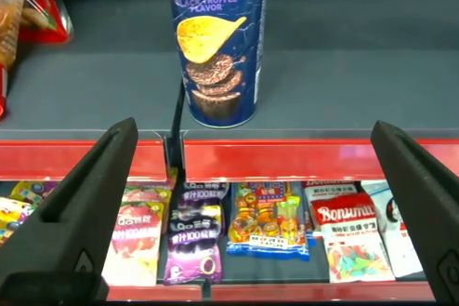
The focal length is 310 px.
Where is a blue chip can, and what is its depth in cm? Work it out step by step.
Position in the image: (216, 46)
Edges: (178, 49), (261, 49)
Apparent size = 261 - 178 = 83 px
True size ~ 6.4 cm
Distance from the camera = focal length * true size / apparent size = 310 * 6.4 / 83 = 23.9 cm
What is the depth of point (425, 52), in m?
0.365
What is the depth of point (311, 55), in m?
0.364
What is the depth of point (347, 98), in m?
0.306
